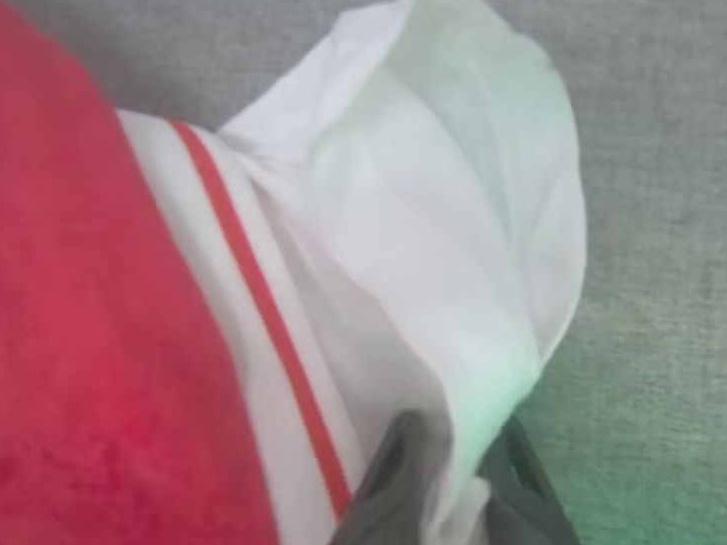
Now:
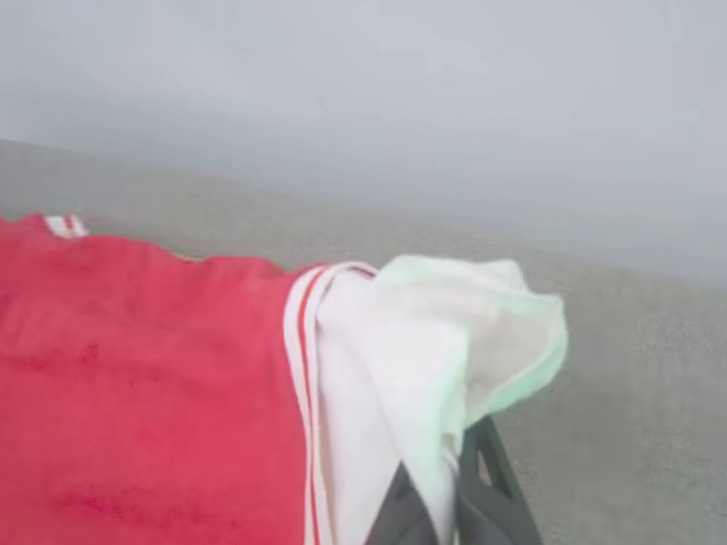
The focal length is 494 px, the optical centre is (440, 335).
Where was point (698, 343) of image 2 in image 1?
out of view
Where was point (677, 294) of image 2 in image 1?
out of view
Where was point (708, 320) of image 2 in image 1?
out of view
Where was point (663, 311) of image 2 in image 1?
out of view
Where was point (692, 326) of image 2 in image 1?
out of view
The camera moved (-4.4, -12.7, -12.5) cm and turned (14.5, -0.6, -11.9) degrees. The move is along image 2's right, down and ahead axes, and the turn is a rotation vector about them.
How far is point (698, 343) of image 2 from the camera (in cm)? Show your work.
In image 1: out of view, so can't triangulate
Depth by eye ≈ 30.5 cm
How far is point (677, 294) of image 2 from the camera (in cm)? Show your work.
In image 1: out of view, so can't triangulate
Depth by eye ≈ 32.0 cm
